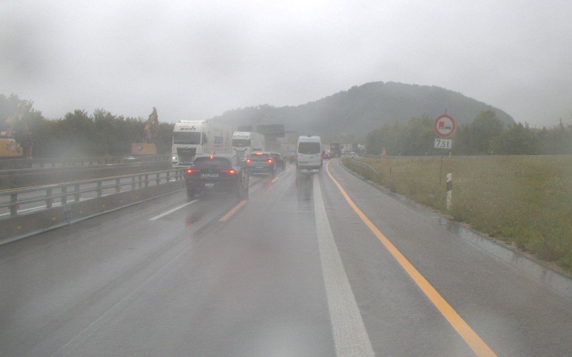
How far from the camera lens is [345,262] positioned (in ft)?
29.3

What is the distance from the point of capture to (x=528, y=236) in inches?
460

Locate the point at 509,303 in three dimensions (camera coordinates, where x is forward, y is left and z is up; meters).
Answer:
(6.49, -2.36, -1.26)

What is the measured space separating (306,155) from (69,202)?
29.7m

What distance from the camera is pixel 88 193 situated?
1503 centimetres

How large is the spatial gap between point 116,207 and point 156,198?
5.61 ft

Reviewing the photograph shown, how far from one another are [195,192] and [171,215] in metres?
3.86

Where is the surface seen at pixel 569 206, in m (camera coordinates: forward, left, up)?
(18.98, -8.83, -0.83)

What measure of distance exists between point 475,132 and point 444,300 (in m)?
14.4

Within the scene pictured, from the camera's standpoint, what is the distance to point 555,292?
704 cm

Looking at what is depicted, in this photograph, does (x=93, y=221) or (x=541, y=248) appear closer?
(x=541, y=248)

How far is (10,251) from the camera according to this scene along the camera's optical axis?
428 inches

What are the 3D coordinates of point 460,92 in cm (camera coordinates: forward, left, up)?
(2005, -573, 269)

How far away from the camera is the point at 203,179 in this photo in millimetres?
19287

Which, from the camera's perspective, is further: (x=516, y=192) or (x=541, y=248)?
(x=516, y=192)

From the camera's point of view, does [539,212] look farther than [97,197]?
Yes

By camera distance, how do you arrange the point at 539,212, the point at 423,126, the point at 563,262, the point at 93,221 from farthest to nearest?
the point at 423,126
the point at 539,212
the point at 93,221
the point at 563,262

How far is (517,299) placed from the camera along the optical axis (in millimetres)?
6670

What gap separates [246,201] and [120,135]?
4.26 m

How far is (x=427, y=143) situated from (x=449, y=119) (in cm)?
102

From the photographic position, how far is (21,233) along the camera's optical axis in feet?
36.3

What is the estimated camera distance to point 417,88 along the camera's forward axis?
66.6 feet

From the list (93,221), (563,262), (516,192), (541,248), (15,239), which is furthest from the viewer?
(516,192)
